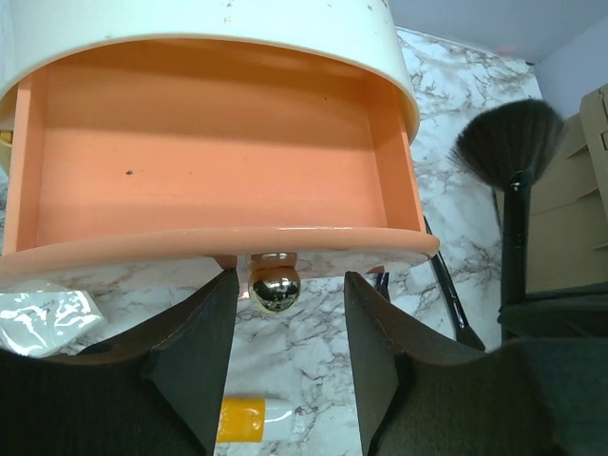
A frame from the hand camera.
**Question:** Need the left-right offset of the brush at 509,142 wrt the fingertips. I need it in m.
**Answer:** Right: 0.116 m

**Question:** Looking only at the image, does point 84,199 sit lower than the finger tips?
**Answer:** No

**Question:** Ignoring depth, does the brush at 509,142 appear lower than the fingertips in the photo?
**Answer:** No

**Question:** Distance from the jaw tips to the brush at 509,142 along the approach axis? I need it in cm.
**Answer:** About 8.3 cm

